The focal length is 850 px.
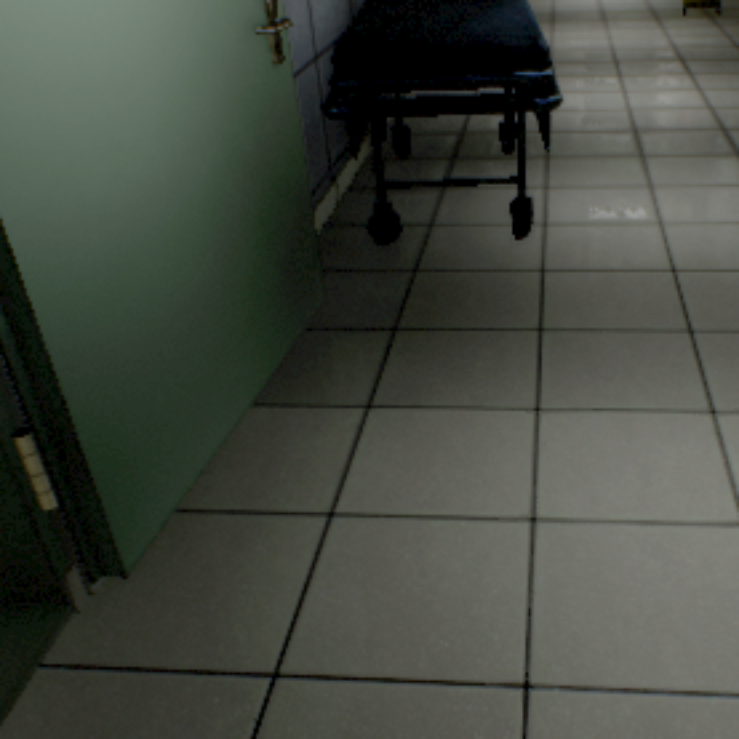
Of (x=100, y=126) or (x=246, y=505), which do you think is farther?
(x=246, y=505)

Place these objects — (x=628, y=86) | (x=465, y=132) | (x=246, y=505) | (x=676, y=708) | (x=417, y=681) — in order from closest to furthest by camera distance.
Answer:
(x=676, y=708)
(x=417, y=681)
(x=246, y=505)
(x=465, y=132)
(x=628, y=86)

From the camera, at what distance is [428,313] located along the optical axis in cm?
306

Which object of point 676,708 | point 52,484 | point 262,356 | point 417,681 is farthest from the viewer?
point 262,356

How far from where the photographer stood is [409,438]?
2.38 meters

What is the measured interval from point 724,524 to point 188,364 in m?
1.37

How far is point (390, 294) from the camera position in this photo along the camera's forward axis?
3226 millimetres

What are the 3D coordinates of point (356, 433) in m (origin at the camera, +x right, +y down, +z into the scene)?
(-0.03, 0.19, 2.44)

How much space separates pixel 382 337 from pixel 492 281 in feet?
1.88

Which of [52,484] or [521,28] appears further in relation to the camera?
[521,28]

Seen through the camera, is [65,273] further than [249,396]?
No

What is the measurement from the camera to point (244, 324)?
2496mm

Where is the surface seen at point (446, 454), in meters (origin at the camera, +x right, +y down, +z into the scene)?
(0.22, 0.24, 2.30)

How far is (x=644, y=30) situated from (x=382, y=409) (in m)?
6.50

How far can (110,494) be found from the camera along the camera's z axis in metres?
1.89

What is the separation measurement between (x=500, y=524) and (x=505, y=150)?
10.1ft

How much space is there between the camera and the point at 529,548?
1.94 meters

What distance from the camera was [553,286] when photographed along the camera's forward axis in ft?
10.4

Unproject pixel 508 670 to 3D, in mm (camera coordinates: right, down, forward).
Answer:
(280, 601, 1638)

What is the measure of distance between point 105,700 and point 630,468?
1.34 metres

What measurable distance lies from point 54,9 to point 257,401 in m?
1.25

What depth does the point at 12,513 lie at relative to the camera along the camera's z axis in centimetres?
181

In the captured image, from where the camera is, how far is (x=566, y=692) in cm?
157
